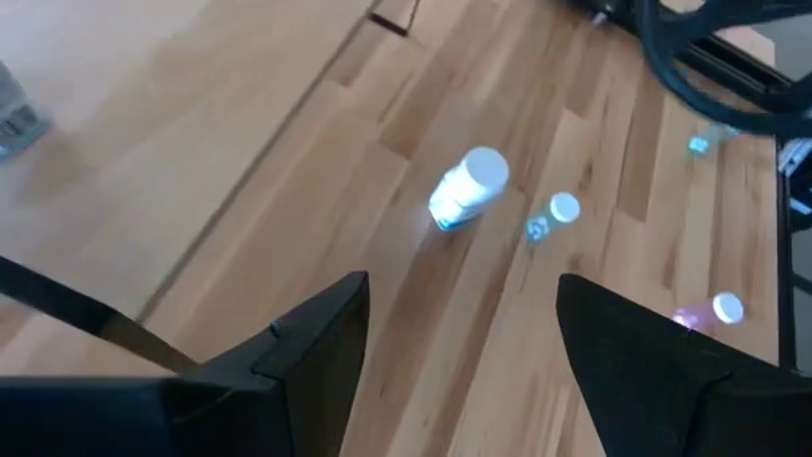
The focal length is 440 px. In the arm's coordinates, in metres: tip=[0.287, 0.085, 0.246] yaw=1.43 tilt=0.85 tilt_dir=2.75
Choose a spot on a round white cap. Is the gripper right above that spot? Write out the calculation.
Round white cap: pixel (726, 301)
Where the gripper would land: (356, 390)
Gap right in the image ≈ 0.324 m
Gap up in the image ≈ 0.078 m
Image right, in the arm's axes = (cos(yaw), sin(yaw)) = (cos(1.43), sin(1.43)) = (0.140, 0.990)
Image up, in the arm's axes = (-sin(yaw), cos(yaw)) = (-0.990, 0.140)
Move = gap right × image right + gap up × image up = 0.324 × (0.140, 0.990) + 0.078 × (-0.990, 0.140) = (-0.032, 0.332) m
New position = tip + move = (0.287, 0.085) + (-0.032, 0.332) = (0.255, 0.417) m
Length of the move = √((-0.032)² + 0.332²) = 0.334 m
Lined up (within 0.02 m)? 0.334 ≥ 0.02, so no
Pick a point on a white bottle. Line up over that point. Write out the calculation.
White bottle: pixel (473, 183)
Where the gripper would land: (356, 390)
Gap right in the image ≈ 0.071 m
Gap up in the image ≈ 0.148 m
Image right, in the arm's axes = (cos(yaw), sin(yaw)) = (cos(1.43), sin(1.43)) = (0.140, 0.990)
Image up, in the arm's axes = (-sin(yaw), cos(yaw)) = (-0.990, 0.140)
Move = gap right × image right + gap up × image up = 0.071 × (0.140, 0.990) + 0.148 × (-0.990, 0.140) = (-0.137, 0.091) m
New position = tip + move = (0.287, 0.085) + (-0.137, 0.091) = (0.150, 0.176) m
Length of the move = √((-0.137)² + 0.091²) = 0.164 m
Lined up to begin with (within 0.02 m)? 0.164 ≥ 0.02, so no
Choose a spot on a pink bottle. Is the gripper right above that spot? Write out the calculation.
Pink bottle: pixel (702, 316)
Where the gripper would land: (356, 390)
Gap right in the image ≈ 0.320 m
Gap up in the image ≈ 0.071 m
Image right, in the arm's axes = (cos(yaw), sin(yaw)) = (cos(1.43), sin(1.43)) = (0.140, 0.990)
Image up, in the arm's axes = (-sin(yaw), cos(yaw)) = (-0.990, 0.140)
Move = gap right × image right + gap up × image up = 0.320 × (0.140, 0.990) + 0.071 × (-0.990, 0.140) = (-0.025, 0.327) m
New position = tip + move = (0.287, 0.085) + (-0.025, 0.327) = (0.262, 0.412) m
Length of the move = √((-0.025)² + 0.327²) = 0.328 m
Lined up (within 0.02 m)? 0.328 ≥ 0.02, so no
